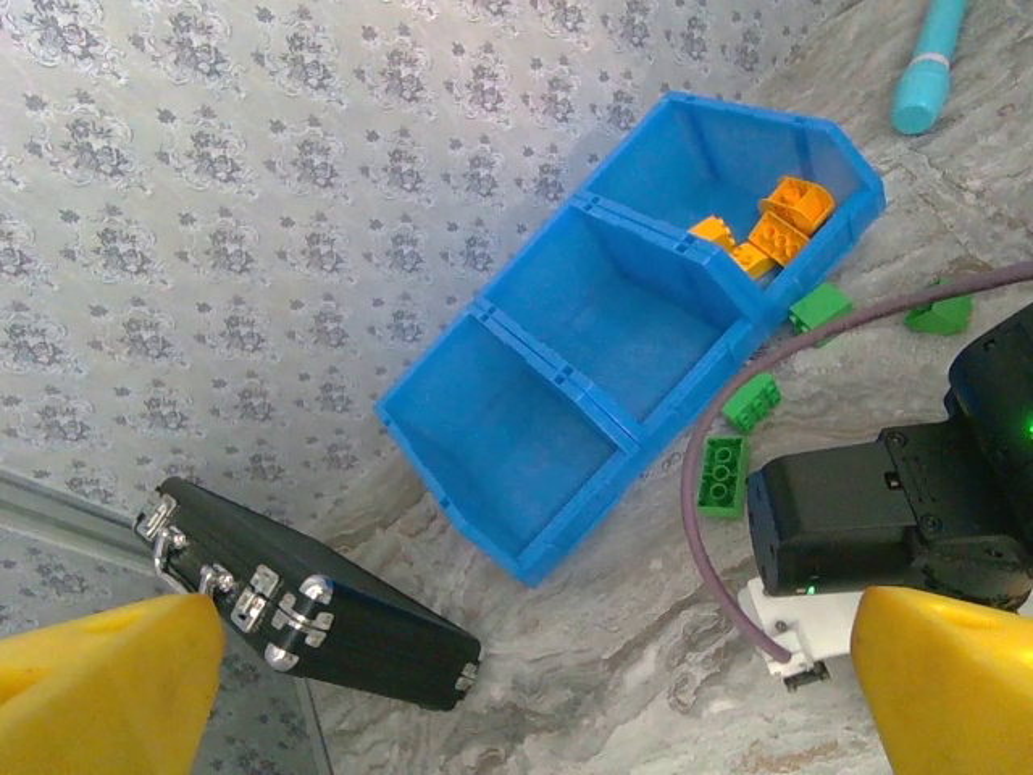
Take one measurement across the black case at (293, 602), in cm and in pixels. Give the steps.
Real span ~ 32.8 cm
Opposite edges: (144, 511), (456, 703)
Apparent span = sqrt((456 - 144)**2 + (703 - 511)**2) = 366 px
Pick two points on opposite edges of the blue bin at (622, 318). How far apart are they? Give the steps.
Real span ~ 45.6 cm
Opposite edges: (444, 509), (810, 117)
Apparent span = sqrt((810 - 444)**2 + (509 - 117)**2) = 536 px
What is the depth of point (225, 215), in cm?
57.8
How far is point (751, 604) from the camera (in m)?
0.356
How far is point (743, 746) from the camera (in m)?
0.427
